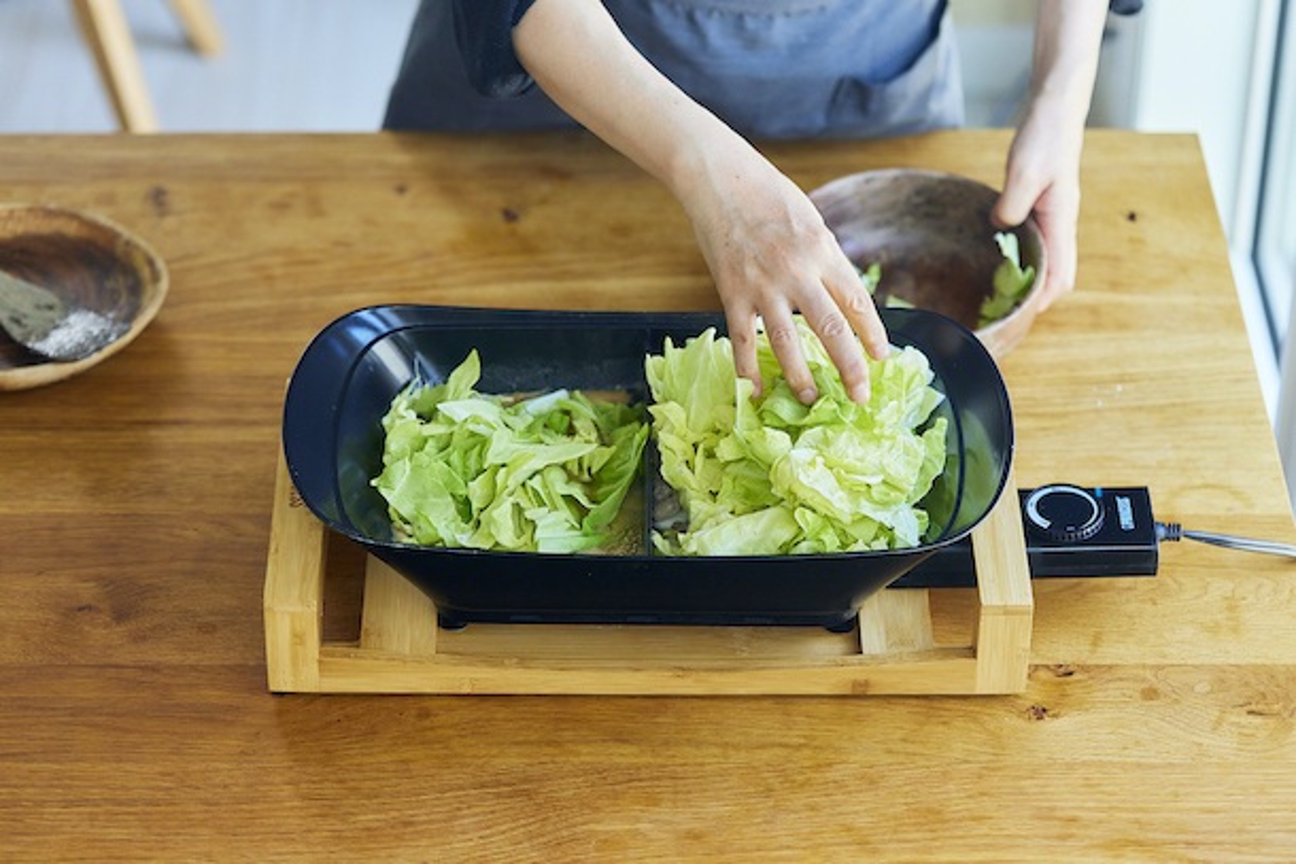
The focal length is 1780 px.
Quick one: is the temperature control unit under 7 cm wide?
yes
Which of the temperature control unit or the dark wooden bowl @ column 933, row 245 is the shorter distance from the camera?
the temperature control unit
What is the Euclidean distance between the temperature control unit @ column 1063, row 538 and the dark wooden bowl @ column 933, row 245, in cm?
25.6 cm
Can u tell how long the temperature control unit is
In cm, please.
14.6 cm
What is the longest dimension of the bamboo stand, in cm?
40.4 cm
